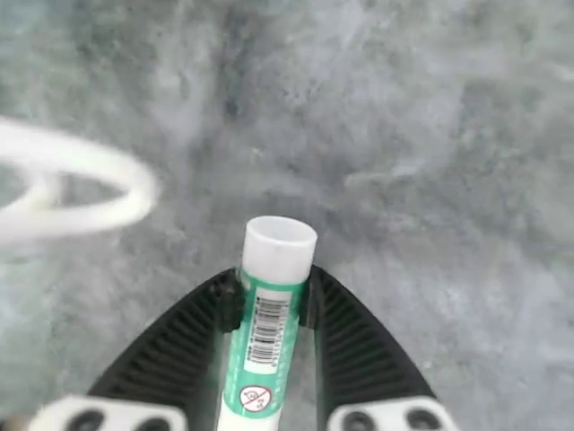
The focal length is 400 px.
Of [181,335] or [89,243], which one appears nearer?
[181,335]

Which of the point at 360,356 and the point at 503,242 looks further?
the point at 503,242

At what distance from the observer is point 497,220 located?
130 mm

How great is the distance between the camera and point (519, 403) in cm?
15.1

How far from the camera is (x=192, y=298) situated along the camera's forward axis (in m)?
0.111

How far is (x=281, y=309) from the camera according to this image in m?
0.118

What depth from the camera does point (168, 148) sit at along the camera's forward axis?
0.129 m

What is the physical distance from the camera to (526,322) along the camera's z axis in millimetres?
141

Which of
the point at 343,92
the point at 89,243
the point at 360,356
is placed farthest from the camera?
the point at 89,243

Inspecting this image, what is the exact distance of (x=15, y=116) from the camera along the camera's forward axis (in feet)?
0.424

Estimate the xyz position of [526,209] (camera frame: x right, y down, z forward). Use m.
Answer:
(0.073, -0.002, 0.128)

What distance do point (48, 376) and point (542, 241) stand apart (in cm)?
19.1

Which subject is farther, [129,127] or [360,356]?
[129,127]

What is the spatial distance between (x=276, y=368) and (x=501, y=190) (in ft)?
0.291

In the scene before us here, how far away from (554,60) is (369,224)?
7.0cm

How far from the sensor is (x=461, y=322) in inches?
5.59

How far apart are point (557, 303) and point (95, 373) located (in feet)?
0.568

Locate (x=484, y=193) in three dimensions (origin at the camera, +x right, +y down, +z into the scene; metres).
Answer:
(0.059, -0.007, 0.127)

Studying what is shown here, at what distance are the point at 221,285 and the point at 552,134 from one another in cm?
10.7

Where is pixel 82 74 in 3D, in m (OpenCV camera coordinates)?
(-0.065, -0.043, 0.124)

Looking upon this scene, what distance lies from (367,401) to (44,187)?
0.404 feet

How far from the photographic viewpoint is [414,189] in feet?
0.419

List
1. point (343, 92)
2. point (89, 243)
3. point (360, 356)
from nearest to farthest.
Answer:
1. point (360, 356)
2. point (343, 92)
3. point (89, 243)
